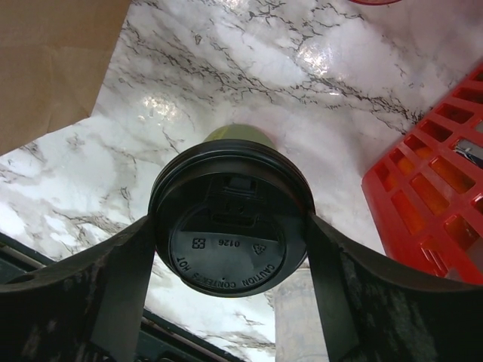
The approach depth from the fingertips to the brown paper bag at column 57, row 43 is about 8.9 cm.
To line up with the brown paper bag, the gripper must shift left.
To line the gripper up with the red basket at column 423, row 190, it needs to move 10.9 cm to the right.
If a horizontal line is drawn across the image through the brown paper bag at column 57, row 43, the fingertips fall below it.
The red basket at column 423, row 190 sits 16.7 cm from the camera.
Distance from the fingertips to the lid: 1.8 cm.
